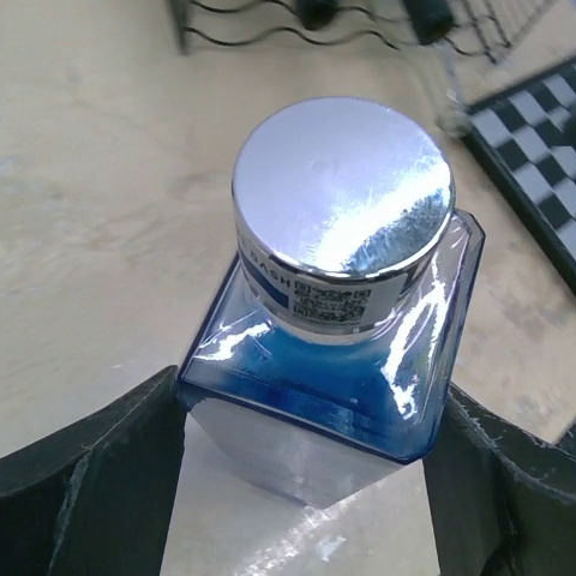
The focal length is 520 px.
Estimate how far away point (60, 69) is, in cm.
39.6
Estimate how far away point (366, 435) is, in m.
0.09
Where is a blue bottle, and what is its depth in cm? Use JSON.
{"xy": [312, 387], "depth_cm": 9.3}
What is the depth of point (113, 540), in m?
0.09
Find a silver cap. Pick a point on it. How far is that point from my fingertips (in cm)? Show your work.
Where the fingertips would meet: pixel (301, 377), depth ≈ 14.8 cm
Silver cap: pixel (345, 195), depth ≈ 7.5 cm
Forward = object depth − fingertip depth = 7.5 − 14.8 = -7.3 cm
Right of the fingertips ≈ 1.0 cm
Down from the fingertips ≈ -3.8 cm
Total distance = √(forward² + right² + down²) = √((-7.3)² + 1.0² + (-3.8)²) = 8.3 cm
